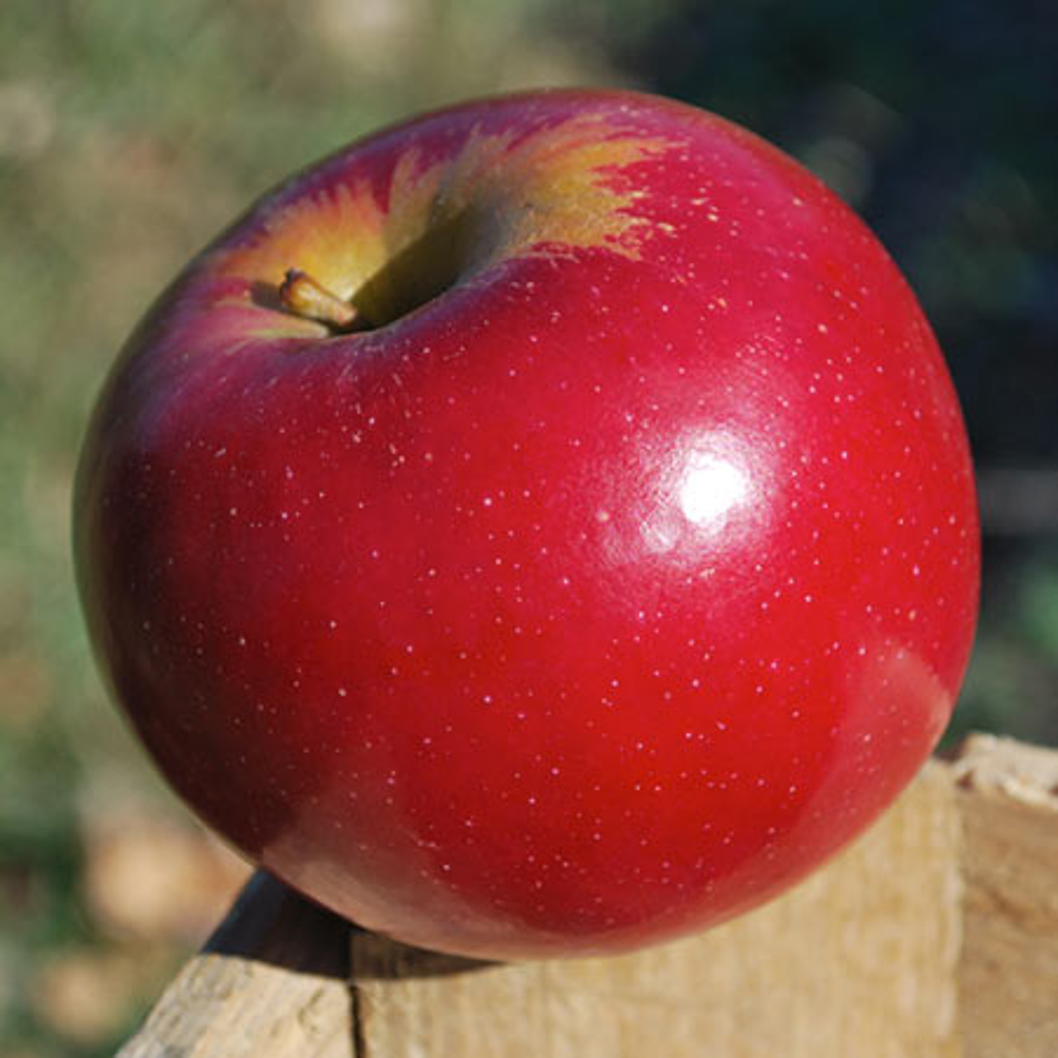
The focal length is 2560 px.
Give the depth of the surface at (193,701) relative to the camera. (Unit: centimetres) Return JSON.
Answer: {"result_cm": 22.4}
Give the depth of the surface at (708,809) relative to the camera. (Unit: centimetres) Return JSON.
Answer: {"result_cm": 22.3}
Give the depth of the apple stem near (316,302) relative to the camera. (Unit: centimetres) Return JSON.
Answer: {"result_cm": 23.6}
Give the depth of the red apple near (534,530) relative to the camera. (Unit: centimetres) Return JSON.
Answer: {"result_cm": 21.3}
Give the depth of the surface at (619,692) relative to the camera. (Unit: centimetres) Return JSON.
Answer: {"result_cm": 21.6}
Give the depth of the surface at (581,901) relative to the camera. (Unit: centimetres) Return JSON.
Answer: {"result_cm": 22.7}
